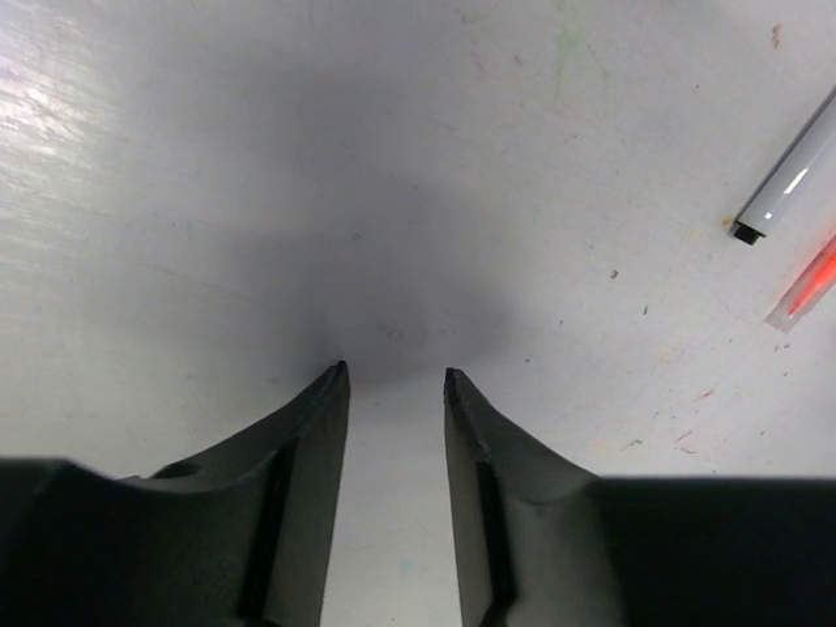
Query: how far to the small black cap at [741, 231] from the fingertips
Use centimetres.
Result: Looks like 12.5 cm.
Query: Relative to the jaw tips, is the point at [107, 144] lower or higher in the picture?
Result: In the picture, the point at [107, 144] appears higher than the jaw tips.
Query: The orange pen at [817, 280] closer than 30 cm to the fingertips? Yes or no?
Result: yes
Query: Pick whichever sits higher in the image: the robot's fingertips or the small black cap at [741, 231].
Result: The small black cap at [741, 231] is higher in the image.
